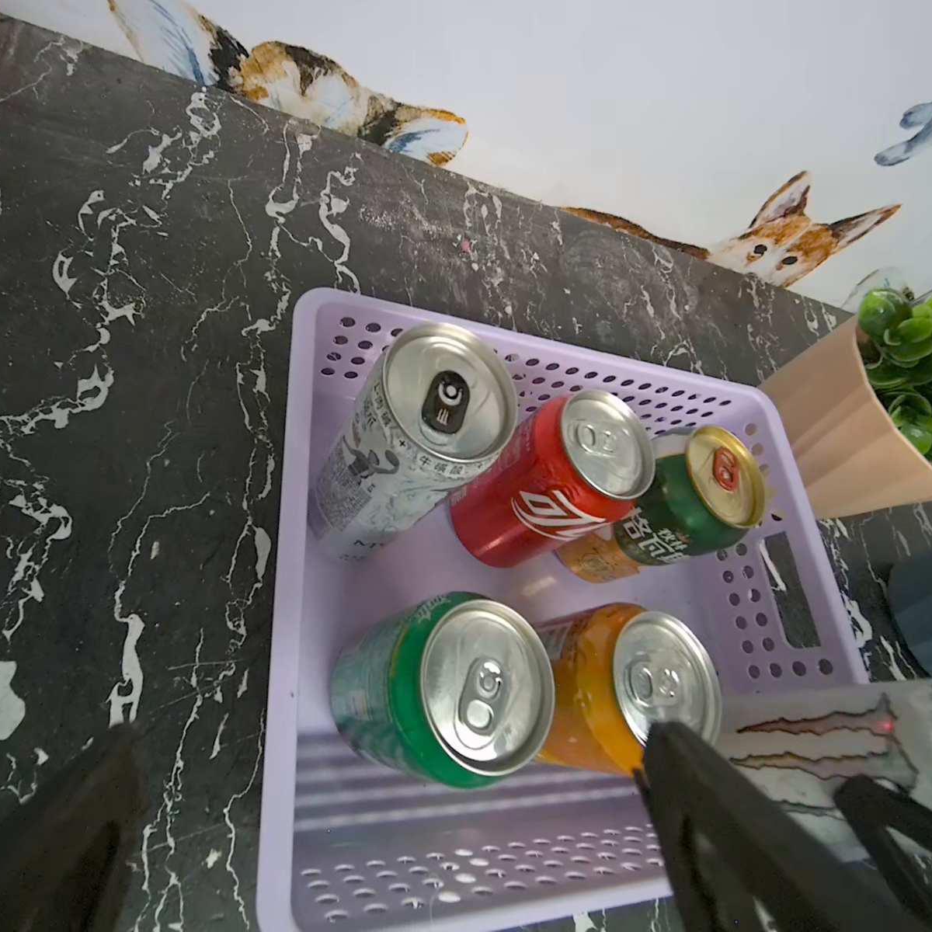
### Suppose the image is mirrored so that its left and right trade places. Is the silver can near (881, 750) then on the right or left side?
Left.

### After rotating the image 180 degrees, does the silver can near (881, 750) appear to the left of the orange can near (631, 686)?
Yes.

